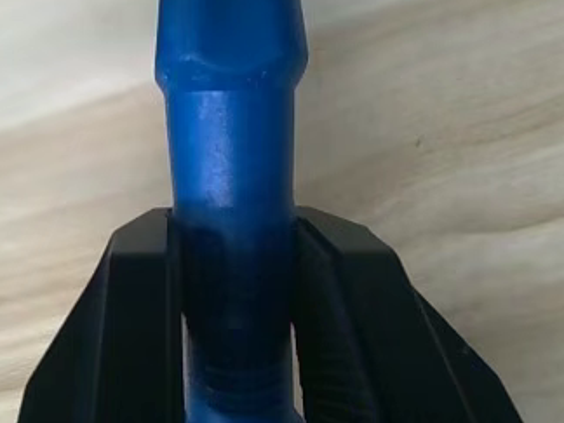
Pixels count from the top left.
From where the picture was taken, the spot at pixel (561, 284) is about 17.3 centimetres away.
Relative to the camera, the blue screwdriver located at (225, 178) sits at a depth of 9.1 centimetres.
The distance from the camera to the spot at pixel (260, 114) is 9.0 centimetres.
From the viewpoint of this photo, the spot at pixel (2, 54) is 21.4 centimetres away.
